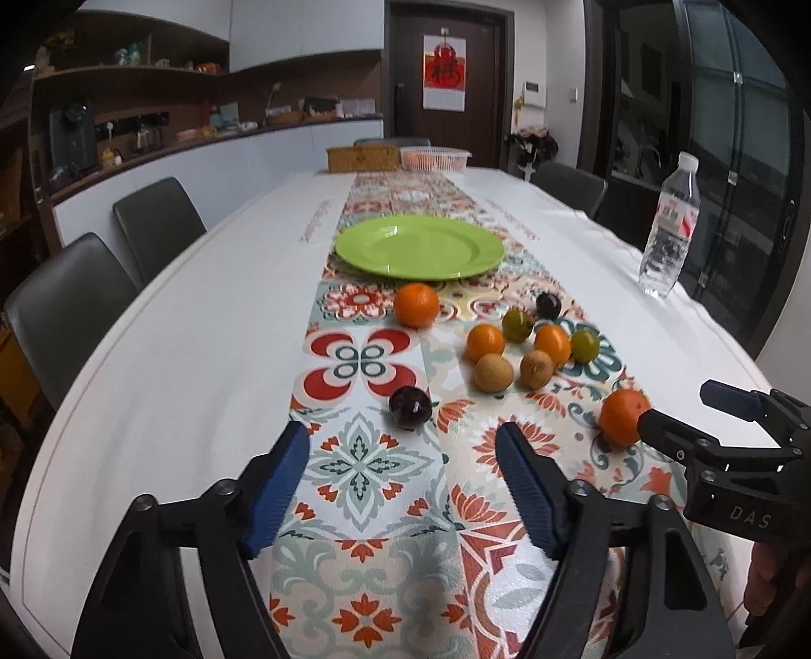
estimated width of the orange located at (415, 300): 3.9 centimetres
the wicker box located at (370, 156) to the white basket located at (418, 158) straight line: 17.0 centimetres
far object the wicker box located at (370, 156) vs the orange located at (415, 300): The wicker box
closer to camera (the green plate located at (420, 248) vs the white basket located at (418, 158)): The green plate
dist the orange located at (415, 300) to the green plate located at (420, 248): 17.3 centimetres
